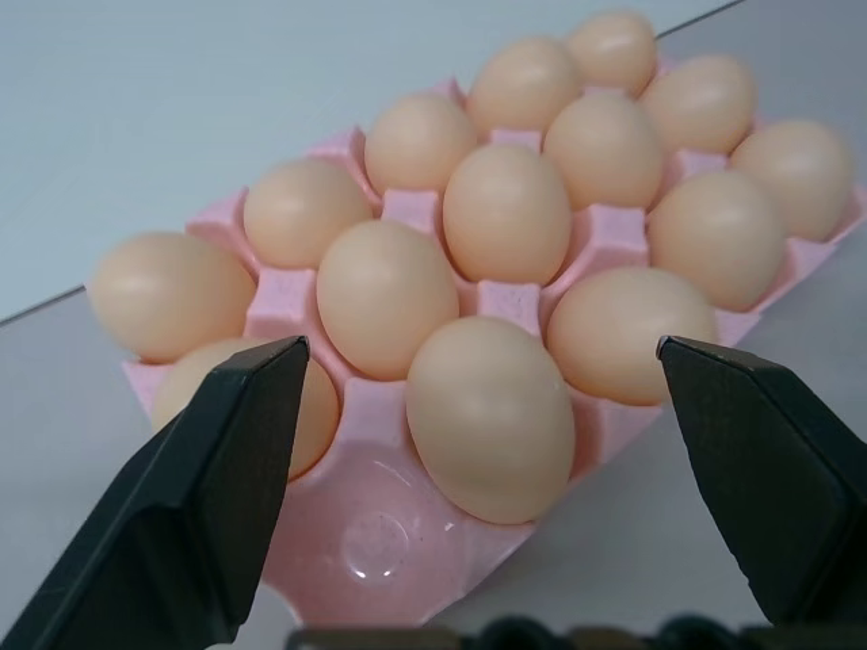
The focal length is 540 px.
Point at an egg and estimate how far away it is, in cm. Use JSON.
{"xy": [488, 421], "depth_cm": 11.5}
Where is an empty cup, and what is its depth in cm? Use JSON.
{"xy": [369, 543], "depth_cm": 14.0}
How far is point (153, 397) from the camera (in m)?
0.136
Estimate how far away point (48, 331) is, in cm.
18.6
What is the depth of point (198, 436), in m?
0.066
